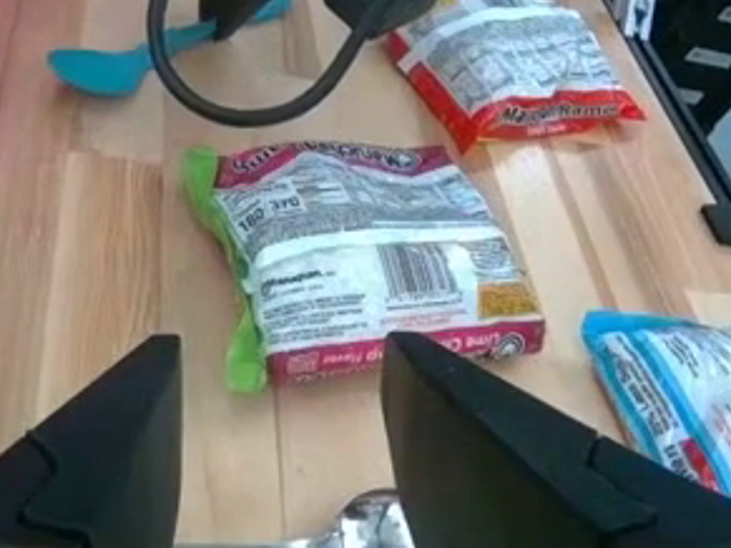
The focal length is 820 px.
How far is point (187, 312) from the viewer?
322 millimetres

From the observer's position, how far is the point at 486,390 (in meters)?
0.091

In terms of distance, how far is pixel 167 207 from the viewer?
0.351 metres

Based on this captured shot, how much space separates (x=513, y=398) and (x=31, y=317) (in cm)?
24.8

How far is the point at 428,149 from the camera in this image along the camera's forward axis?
1.350 ft

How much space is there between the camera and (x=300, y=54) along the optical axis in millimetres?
452

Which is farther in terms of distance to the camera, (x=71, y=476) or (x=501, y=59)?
(x=501, y=59)

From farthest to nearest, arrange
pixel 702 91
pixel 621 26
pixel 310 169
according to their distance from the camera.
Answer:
pixel 702 91, pixel 621 26, pixel 310 169

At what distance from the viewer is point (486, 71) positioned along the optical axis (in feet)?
1.472

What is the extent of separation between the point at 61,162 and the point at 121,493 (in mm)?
310

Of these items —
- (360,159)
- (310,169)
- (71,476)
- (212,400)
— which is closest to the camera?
(71,476)

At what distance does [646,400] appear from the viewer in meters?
0.359

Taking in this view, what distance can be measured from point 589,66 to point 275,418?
0.968 feet

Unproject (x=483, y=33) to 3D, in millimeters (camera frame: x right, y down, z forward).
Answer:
(63, -133, 460)

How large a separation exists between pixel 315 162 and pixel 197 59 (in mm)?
120

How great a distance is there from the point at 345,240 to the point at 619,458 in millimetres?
243

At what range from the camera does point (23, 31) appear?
38.5 cm

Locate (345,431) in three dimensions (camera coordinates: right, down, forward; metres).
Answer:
(-0.009, 0.060, 0.318)

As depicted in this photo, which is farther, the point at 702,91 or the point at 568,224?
the point at 702,91

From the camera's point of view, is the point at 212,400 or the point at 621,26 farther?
the point at 621,26

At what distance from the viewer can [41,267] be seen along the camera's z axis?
308mm

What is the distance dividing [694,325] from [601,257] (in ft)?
0.212

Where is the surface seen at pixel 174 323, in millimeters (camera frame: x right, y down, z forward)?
(-76, 20, 318)
